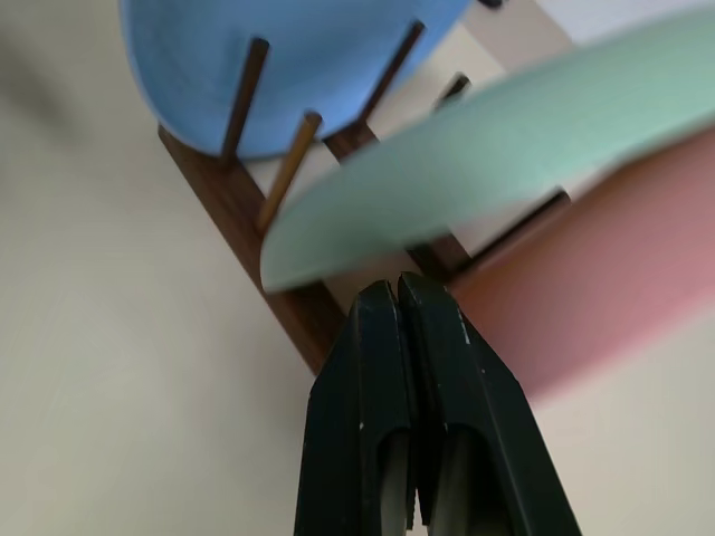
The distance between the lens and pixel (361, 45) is 9.5 in.
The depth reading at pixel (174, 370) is 7.8 in.
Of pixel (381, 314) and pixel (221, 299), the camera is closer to pixel (381, 314).
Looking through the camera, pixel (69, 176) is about 8.5 in away.
